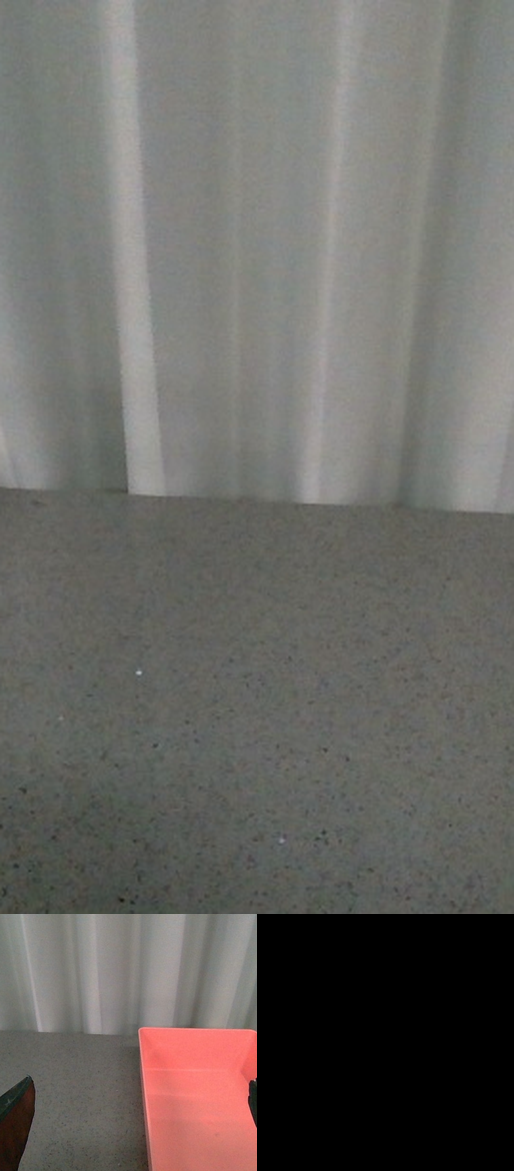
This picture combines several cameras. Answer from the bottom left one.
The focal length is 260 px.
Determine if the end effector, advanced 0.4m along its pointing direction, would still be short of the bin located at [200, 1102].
no
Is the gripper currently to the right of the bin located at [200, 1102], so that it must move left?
no
